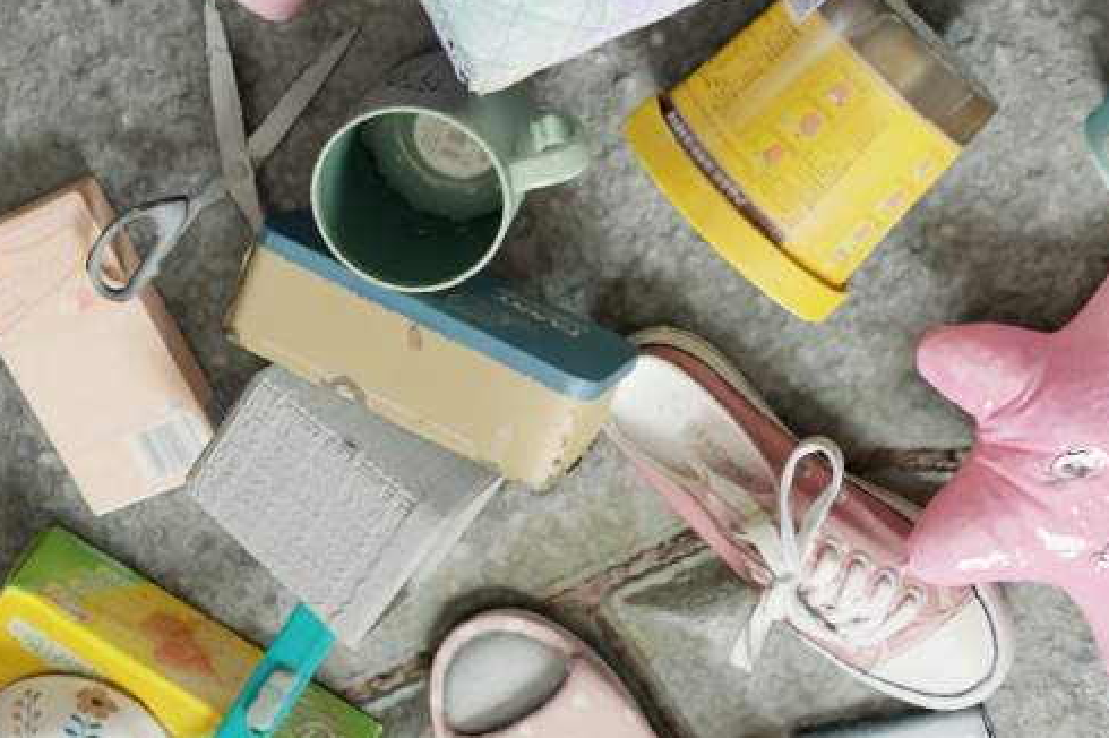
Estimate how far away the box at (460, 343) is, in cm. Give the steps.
Edges: (250, 253), (603, 427)
True size across the view: about 17.4 cm
Apparent size = sqrt((603 - 250)^2 + (427 - 253)^2) = 394 px
Focal length: about 2080 px
Depth = focal length * true size / apparent size = 2080 * 17.4 / 394 = 91.9 cm
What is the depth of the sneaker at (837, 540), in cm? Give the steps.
Edges: (617, 387), (1000, 687)
True size across the view: about 22.2 cm
Apparent size = sqrt((1000 - 617)^2 + (687 - 387)^2) = 487 px
Depth = focal length * true size / apparent size = 2080 * 22.2 / 487 = 94.8 cm
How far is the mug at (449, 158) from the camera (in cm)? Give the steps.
Edges: (343, 263), (530, 83)
True size across the view: about 11.2 cm
Apparent size = sqrt((530 - 343)^2 + (263 - 83)^2) = 260 px
Depth = focal length * true size / apparent size = 2080 * 11.2 / 260 = 89.6 cm
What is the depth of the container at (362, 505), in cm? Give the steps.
Edges: (231, 408), (431, 570)
True size across the view: about 12.1 cm
Apparent size = sqrt((431 - 231)^2 + (570 - 408)^2) = 257 px
Depth = focal length * true size / apparent size = 2080 * 12.1 / 257 = 97.9 cm
